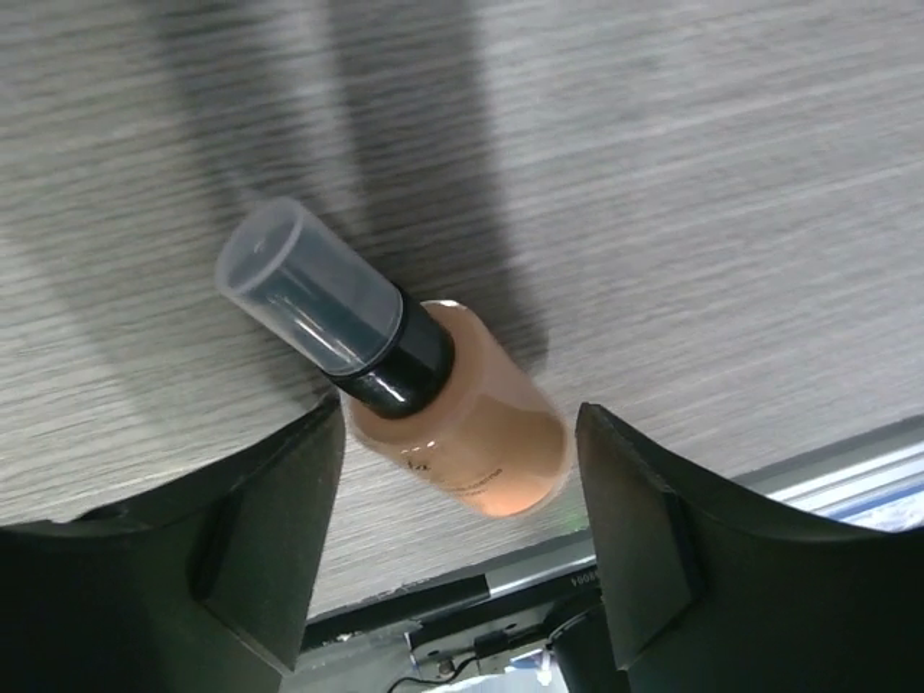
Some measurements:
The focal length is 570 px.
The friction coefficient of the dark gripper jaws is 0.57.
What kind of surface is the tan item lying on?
A grey, wood-grain surface
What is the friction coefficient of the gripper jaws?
The friction coefficient of the gripper jaws is 0.57.
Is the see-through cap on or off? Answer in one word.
On
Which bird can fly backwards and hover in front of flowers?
The hummingbird
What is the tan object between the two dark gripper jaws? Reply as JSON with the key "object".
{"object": "bottle"}
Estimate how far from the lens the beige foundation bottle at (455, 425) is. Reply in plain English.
The beige foundation bottle at (455, 425) sits about 120 millimeters away.
